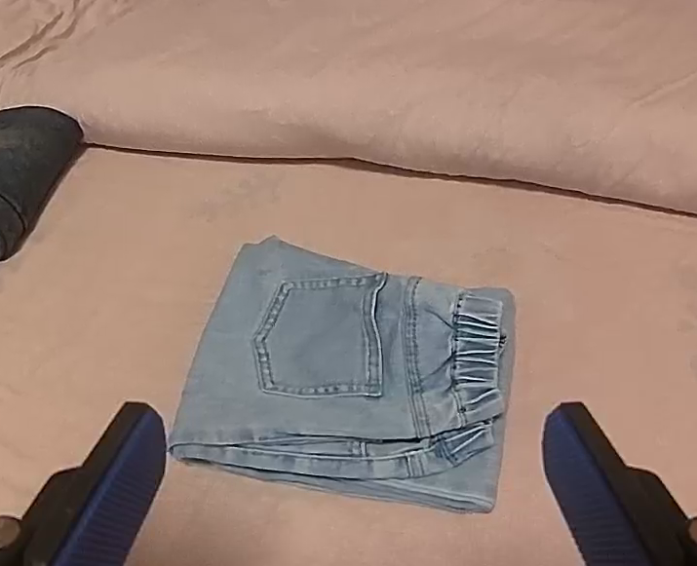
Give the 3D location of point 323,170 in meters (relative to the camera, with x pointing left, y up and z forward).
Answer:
(0.026, 0.115, 0.613)

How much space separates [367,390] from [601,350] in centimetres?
18.2

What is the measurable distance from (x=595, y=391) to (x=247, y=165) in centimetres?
42.2

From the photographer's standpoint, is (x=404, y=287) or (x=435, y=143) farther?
(x=435, y=143)

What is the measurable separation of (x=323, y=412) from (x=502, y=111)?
1.040 ft

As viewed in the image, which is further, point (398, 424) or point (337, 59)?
point (337, 59)

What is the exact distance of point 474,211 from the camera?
0.54 metres

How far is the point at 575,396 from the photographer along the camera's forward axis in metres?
0.41

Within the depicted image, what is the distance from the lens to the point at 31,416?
457 millimetres

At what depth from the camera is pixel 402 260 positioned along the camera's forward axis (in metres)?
0.53

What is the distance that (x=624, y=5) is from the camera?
67.2 centimetres

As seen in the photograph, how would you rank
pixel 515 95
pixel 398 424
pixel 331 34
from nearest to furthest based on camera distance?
pixel 398 424, pixel 515 95, pixel 331 34

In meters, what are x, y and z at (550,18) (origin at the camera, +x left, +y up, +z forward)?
(-0.247, 0.321, 0.659)

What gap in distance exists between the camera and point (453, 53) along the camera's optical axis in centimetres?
61.5

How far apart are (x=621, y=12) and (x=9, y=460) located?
831mm

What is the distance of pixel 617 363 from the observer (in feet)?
1.38

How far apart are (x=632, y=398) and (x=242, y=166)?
17.83 inches

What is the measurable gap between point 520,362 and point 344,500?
16.4 centimetres

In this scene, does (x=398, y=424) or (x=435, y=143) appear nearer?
(x=398, y=424)

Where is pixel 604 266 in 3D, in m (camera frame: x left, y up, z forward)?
(-0.218, 0.012, 0.482)

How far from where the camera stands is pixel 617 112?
0.51 m

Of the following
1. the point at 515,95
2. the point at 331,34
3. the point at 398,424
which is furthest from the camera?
the point at 331,34

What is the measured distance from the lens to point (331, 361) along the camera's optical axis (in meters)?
0.44
